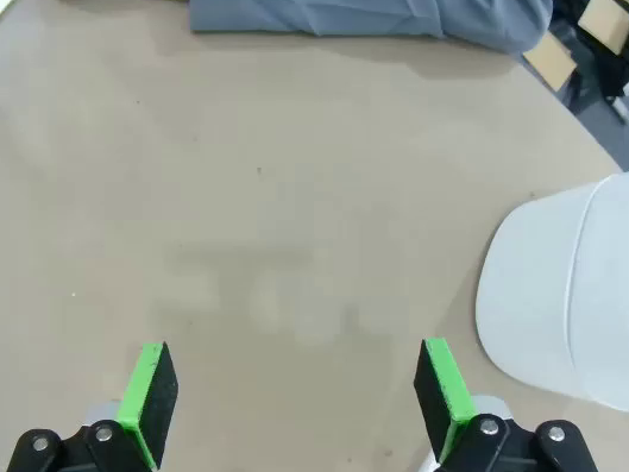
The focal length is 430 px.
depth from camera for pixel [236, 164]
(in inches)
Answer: Close to 9.8 in.
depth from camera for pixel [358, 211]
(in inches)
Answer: Close to 10.3 in.
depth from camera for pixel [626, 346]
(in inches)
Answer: Close to 5.7 in.
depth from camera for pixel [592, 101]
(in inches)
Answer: Close to 43.4 in.
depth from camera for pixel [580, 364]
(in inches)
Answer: Close to 7.1 in.
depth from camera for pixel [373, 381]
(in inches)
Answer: Close to 9.9 in.
